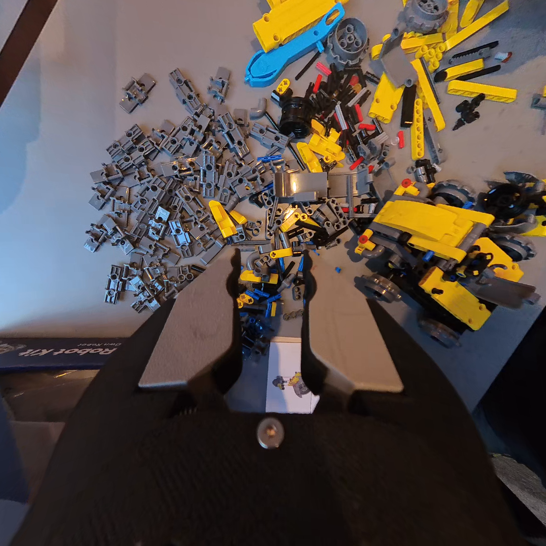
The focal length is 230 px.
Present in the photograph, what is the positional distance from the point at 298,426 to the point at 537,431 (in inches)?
17.94

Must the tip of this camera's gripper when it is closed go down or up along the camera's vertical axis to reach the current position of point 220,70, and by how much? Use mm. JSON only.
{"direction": "up", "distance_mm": 174}

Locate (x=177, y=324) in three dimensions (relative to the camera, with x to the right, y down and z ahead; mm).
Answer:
(-34, 18, 82)

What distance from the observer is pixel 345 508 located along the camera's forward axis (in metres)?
0.040

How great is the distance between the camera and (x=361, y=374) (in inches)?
2.58

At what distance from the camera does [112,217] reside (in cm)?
22.1

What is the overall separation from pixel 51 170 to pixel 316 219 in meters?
0.256

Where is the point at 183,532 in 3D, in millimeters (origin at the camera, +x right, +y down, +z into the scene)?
(-15, 43, 38)

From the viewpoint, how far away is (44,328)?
0.751 feet

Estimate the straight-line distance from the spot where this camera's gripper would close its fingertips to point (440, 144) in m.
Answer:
0.228

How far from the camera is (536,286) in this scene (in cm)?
26.2

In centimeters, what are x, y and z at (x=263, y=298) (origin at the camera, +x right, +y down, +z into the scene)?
(-1.0, 2.6, 23.8)

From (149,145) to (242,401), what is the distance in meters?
0.273

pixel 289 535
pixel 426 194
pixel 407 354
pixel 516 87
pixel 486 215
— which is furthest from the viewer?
pixel 516 87

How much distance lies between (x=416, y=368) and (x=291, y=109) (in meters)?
0.220

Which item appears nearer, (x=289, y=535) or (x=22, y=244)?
(x=289, y=535)

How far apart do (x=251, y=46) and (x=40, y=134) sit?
0.214 meters

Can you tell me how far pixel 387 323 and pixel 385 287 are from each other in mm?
143

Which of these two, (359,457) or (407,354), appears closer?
(359,457)

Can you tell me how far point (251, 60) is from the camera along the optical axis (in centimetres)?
21.1

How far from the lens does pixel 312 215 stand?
231 millimetres

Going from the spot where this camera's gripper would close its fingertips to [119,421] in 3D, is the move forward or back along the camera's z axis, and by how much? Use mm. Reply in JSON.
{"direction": "back", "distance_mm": 97}

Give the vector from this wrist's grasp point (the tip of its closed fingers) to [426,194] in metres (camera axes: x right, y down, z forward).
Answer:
(0.140, -0.057, 0.056)

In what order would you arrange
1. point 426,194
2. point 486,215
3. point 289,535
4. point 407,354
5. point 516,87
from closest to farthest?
1. point 289,535
2. point 407,354
3. point 486,215
4. point 426,194
5. point 516,87

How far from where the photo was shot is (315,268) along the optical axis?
0.370 feet

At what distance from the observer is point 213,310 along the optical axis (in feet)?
0.287
